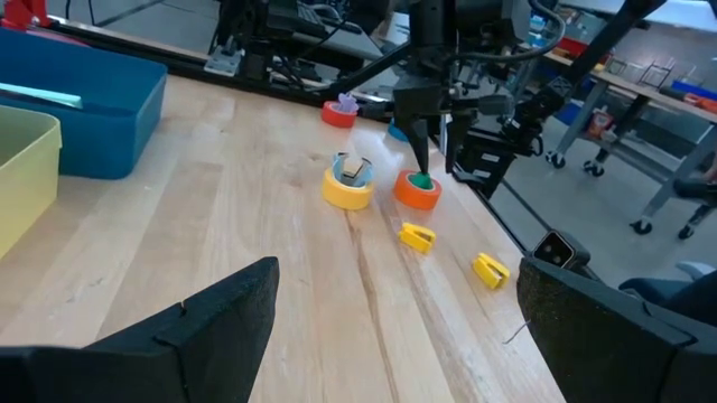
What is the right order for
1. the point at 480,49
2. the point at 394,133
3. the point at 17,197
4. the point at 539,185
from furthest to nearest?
1. the point at 539,185
2. the point at 394,133
3. the point at 480,49
4. the point at 17,197

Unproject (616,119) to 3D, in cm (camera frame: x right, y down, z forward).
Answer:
(244.9, -82.9, 344.5)

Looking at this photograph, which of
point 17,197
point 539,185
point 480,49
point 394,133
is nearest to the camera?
point 17,197

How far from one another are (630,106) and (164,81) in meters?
4.08

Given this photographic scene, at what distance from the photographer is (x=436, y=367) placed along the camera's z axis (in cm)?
27.5

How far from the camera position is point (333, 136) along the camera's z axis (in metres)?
0.60

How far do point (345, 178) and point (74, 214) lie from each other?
258 mm

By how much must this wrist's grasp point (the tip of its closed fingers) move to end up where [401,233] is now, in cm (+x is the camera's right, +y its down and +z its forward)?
(3.4, 1.2, 29.3)

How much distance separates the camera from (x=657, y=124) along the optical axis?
3.33m

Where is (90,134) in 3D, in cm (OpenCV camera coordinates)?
(-23.6, -6.1, 31.1)

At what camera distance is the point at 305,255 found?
337mm

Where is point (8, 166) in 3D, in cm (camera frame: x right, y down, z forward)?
(-22.2, -2.5, 22.6)

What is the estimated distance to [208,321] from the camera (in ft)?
0.22

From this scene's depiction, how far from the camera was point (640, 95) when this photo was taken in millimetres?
3207

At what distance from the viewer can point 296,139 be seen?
545 millimetres

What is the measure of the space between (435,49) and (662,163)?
391.2 centimetres

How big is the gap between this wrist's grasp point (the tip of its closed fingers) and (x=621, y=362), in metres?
0.06

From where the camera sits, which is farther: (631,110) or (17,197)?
(631,110)

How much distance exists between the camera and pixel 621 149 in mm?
3407

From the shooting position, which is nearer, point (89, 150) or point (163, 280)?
point (163, 280)

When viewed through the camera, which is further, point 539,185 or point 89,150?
point 539,185

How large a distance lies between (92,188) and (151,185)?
0.157 feet

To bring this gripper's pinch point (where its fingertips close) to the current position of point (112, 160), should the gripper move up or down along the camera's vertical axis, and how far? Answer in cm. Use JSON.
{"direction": "up", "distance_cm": 6.1}

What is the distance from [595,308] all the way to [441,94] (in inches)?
13.31

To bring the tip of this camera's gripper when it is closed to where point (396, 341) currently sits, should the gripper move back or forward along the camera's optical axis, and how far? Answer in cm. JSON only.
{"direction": "forward", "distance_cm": 17.5}

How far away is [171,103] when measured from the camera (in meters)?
0.52

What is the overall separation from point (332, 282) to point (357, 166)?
0.531 feet
